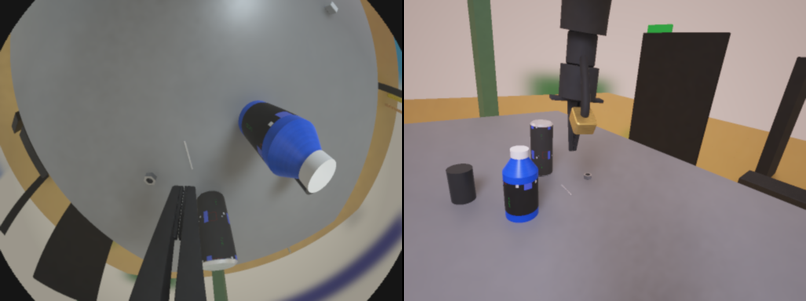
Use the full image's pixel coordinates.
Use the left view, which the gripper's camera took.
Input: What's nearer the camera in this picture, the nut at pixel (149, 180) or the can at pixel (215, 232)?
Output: Measured from the camera, the closer of the nut at pixel (149, 180) and the can at pixel (215, 232) is the can.
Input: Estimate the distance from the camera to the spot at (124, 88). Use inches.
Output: From the viewpoint of this photo, the spot at (124, 88) is 6.1 inches away.
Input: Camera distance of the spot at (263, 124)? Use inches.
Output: From the look of it, the spot at (263, 124) is 4.7 inches from the camera.
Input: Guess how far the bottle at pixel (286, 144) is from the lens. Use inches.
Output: The bottle at pixel (286, 144) lies at roughly 3.6 inches from the camera.
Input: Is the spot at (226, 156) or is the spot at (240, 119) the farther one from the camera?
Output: Of the spot at (226, 156) and the spot at (240, 119), the more distant from the viewpoint is the spot at (226, 156).
